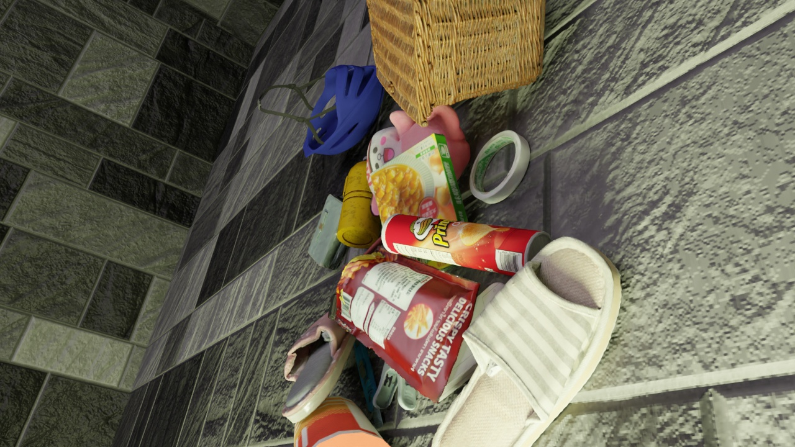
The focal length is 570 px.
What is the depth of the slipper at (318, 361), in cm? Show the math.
Edges: (346, 331), (281, 414)
Physical size across the line of sight ≈ 14.9 cm
Apparent size = √((346 − 281)² + (414 − 331)²) = 105 px
Distance = focal length × physical size ÷ apparent size = 570 × 14.9 ÷ 105 = 80.9 cm
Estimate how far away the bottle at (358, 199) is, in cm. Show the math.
Edges: (365, 160), (352, 247)
Physical size across the line of sight ≈ 15.1 cm
Apparent size = √((365 − 352)² + (247 − 160)²) = 88 px
Distance = focal length × physical size ÷ apparent size = 570 × 15.1 ÷ 88 = 97.8 cm
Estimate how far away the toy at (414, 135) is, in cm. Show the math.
Edges: (376, 144), (469, 144)
Physical size across the line of sight ≈ 13.9 cm
Apparent size = 469 − 376 = 93 px
Distance = focal length × physical size ÷ apparent size = 570 × 13.9 ÷ 93 = 85.2 cm
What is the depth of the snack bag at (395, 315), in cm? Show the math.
Edges: (334, 295), (461, 344)
Physical size across the line of sight ≈ 16.5 cm
Apparent size = √((461 − 334)² + (344 − 295)²) = 136 px
Distance = focal length × physical size ÷ apparent size = 570 × 16.5 ÷ 136 = 69.2 cm
